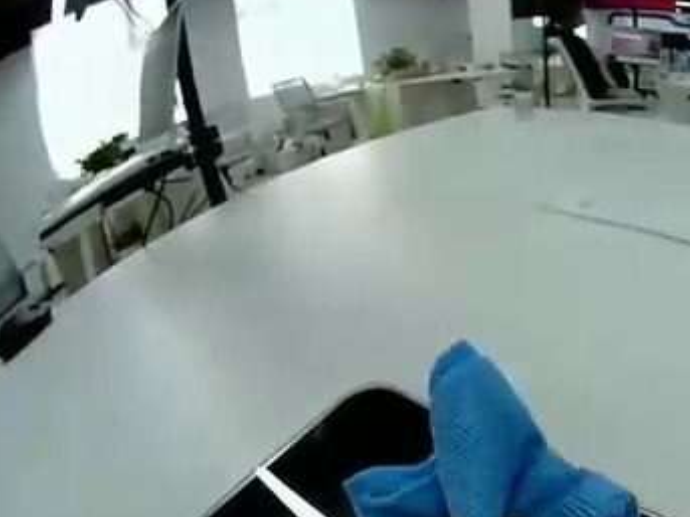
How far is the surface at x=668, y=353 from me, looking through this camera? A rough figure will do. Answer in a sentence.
The z-distance from the camera to the surface at x=668, y=353 is 15 cm.
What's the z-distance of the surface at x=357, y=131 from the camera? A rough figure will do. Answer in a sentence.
Along the camera's viewing axis, the surface at x=357, y=131 is 442 cm out.
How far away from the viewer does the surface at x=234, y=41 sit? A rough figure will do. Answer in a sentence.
The camera depth at the surface at x=234, y=41 is 446 cm.
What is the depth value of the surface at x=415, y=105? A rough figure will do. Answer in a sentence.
The surface at x=415, y=105 has a depth from the camera of 367 cm.
